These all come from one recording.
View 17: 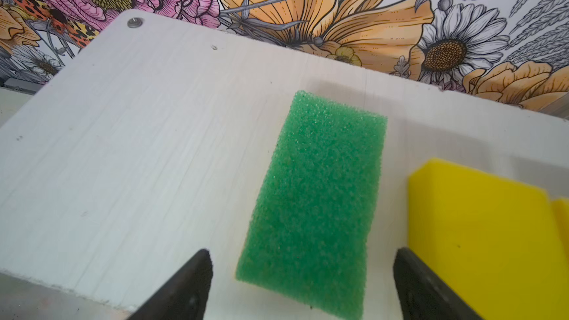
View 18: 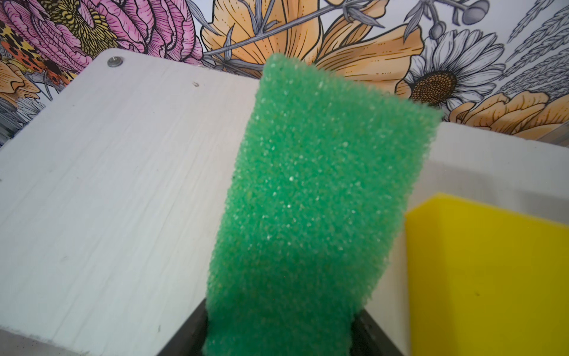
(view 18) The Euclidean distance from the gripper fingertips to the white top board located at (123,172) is 5 inches.
